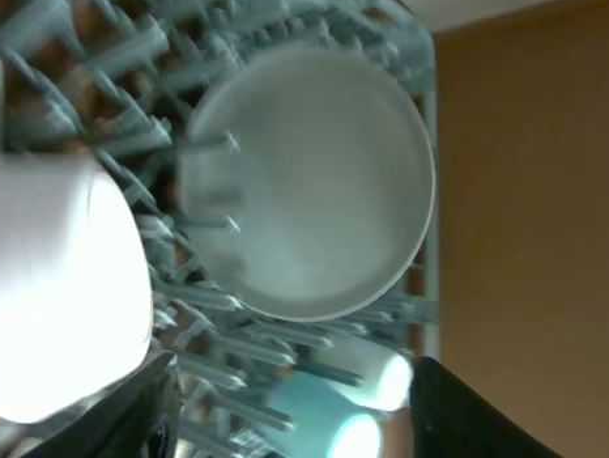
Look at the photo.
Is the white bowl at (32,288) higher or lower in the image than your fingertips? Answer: higher
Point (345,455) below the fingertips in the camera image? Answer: yes
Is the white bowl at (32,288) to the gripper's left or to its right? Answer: left
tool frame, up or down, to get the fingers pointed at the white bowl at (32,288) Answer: down
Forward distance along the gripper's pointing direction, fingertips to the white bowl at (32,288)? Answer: 0.073 m
